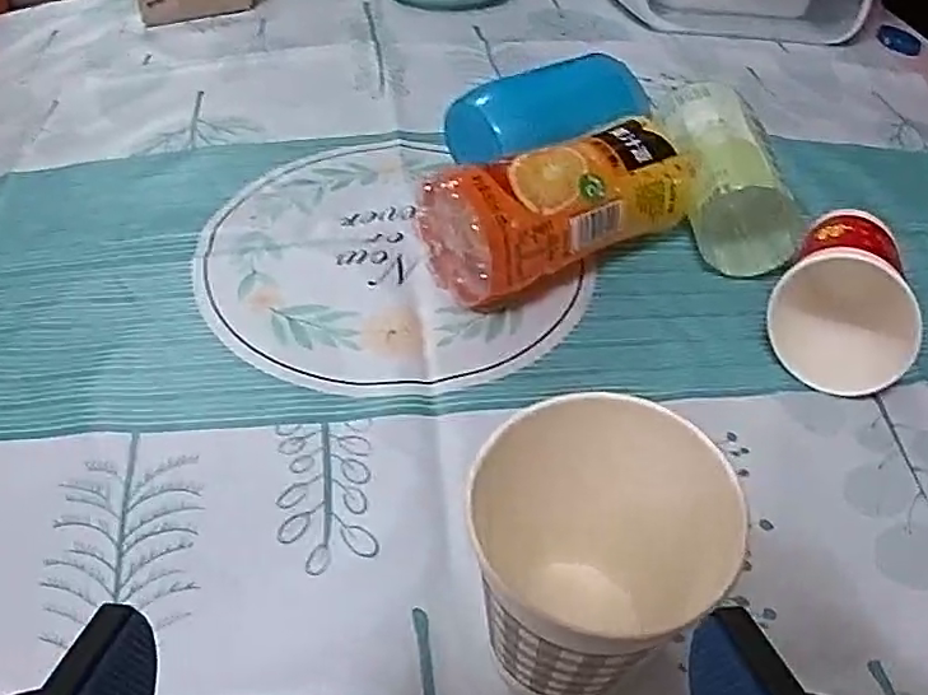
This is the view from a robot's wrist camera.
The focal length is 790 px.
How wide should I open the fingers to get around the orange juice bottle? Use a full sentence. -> The real-world width of the orange juice bottle is close to 2.1 inches.
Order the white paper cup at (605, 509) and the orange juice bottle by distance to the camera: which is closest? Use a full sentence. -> Of the two, the white paper cup at (605, 509) and the orange juice bottle, the one nearest the camera is the white paper cup.
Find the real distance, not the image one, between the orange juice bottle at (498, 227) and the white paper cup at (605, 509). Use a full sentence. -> A straight line from the orange juice bottle at (498, 227) to the white paper cup at (605, 509) would be 5.4 inches long.
